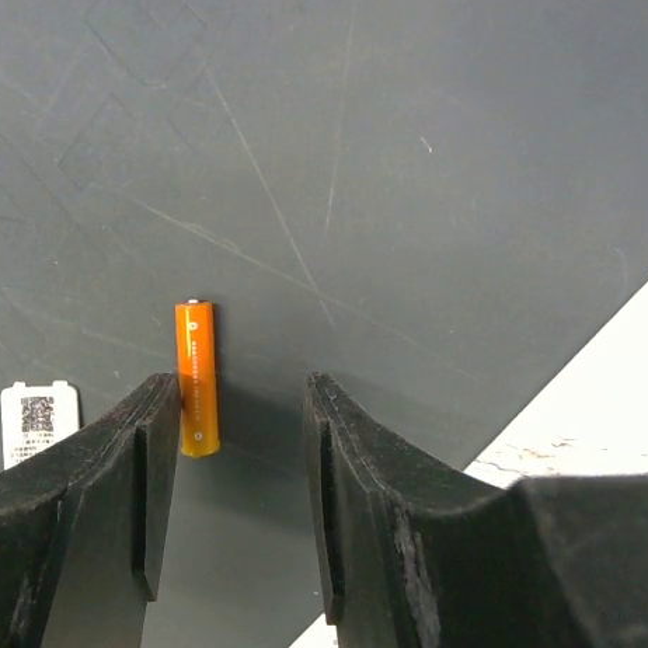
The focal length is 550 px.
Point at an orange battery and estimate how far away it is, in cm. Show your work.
Pixel: (197, 376)
Edge pixels: (193, 299), (201, 457)
Size in pixels = √((201 - 193)² + (457 - 299)²) = 158 px
Physical size ≈ 4.6 cm
Distance from the camera = focal length · physical size / size in pixels = 550 · 4.6 / 158 = 16.0 cm
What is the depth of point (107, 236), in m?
0.159
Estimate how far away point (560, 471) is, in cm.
20.2
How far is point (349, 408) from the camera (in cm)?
11.1
